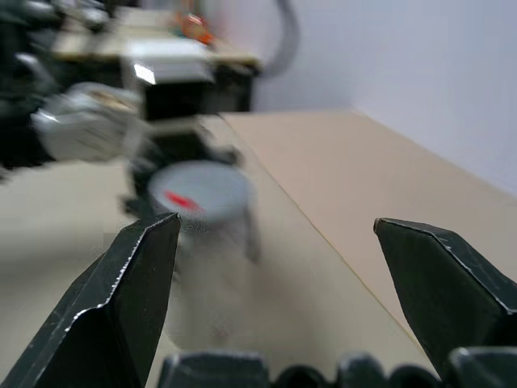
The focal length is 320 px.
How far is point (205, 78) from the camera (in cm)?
18.8
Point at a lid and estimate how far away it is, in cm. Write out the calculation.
Position in the image: (208, 193)
Edges: (150, 195), (251, 189)
Size in pixels = √((251 − 150)² + (195 − 189)²) = 101 px
Physical size ≈ 5.1 cm
Distance from the camera = focal length × physical size ÷ size in pixels = 320 × 5.1 ÷ 101 = 16.2 cm
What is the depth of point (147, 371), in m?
0.072
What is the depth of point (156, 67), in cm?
18.0
